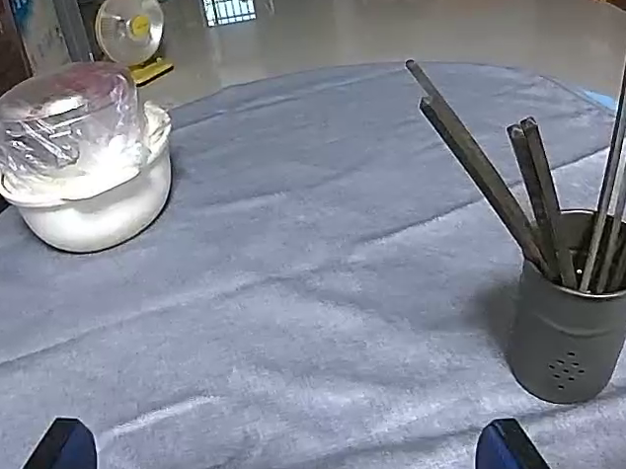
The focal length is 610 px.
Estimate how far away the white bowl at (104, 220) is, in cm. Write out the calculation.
True size ~ 14.8 cm
Edges: (23, 217), (170, 178)
Size in the image = sqrt((170 - 23)**2 + (217 - 178)**2) = 152 px
Depth = focal length * true size / size in the image = 610 * 14.8 / 152 = 59.4 cm
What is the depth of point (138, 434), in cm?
39.6
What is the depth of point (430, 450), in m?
0.35
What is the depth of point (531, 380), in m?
0.36
